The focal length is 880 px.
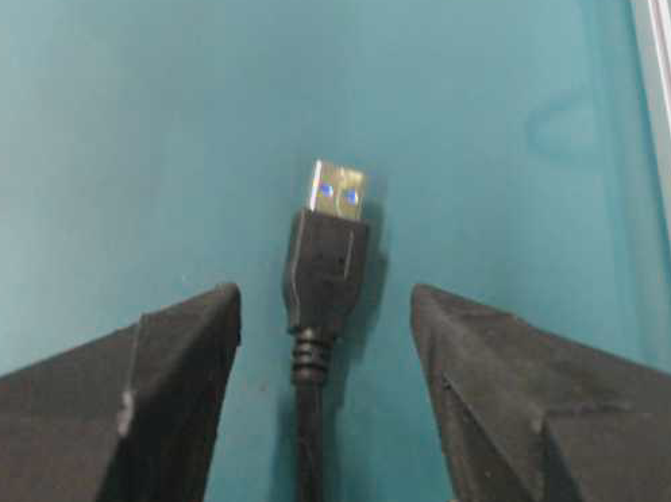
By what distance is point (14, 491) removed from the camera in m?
0.077

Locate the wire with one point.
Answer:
(321, 343)

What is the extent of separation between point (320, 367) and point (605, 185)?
3.37 inches

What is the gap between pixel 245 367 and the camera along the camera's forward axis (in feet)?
0.618

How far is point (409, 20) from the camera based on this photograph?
23.3 centimetres

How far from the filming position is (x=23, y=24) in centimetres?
22.4

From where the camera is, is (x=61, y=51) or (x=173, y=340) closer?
(x=173, y=340)

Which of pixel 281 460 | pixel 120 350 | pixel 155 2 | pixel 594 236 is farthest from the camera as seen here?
pixel 155 2

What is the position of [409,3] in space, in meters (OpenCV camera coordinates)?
(0.020, -0.066, 0.235)

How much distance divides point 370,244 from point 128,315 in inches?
2.24

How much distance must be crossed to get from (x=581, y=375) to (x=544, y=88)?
0.139 metres

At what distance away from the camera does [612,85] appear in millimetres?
228

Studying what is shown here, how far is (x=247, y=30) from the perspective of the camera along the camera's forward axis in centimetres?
22.8

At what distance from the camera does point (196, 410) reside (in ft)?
0.416

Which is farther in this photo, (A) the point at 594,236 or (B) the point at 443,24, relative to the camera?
(B) the point at 443,24

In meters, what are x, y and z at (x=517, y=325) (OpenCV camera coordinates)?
(0.025, 0.010, 0.123)

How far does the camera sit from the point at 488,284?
0.661 feet

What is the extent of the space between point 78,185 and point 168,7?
5.7 centimetres
